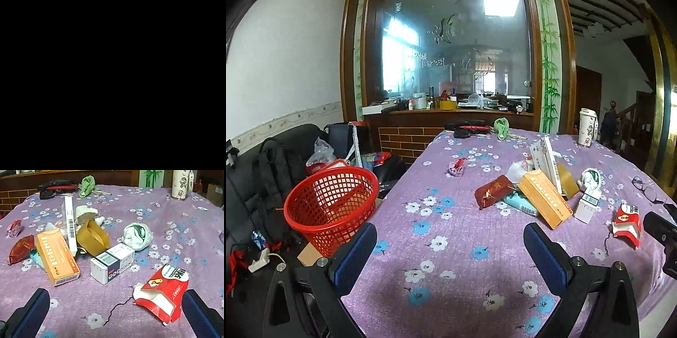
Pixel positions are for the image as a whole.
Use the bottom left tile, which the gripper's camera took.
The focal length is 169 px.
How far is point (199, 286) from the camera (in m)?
0.269
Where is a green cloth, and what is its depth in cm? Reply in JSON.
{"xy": [87, 186], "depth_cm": 72.8}
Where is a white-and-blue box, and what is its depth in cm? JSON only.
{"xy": [112, 262], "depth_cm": 27.2}
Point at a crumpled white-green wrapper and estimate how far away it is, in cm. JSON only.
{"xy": [137, 235], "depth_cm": 35.3}
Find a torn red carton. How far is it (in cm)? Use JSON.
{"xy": [164, 291], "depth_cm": 22.1}
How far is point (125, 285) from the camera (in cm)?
27.6
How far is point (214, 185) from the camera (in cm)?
314.0
